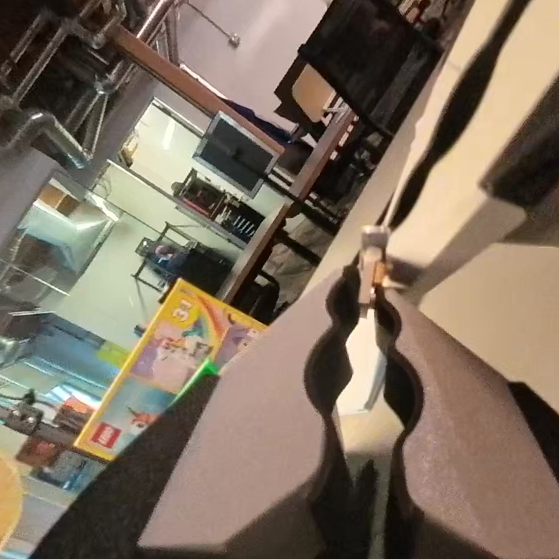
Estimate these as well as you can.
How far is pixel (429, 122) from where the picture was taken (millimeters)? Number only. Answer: 136
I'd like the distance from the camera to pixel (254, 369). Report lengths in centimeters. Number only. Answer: 9.9
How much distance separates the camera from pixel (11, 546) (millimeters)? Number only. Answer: 4481
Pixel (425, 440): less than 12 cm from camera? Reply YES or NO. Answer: YES.
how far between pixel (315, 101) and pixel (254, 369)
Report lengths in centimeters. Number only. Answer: 283.1
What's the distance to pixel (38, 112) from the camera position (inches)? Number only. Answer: 187.5
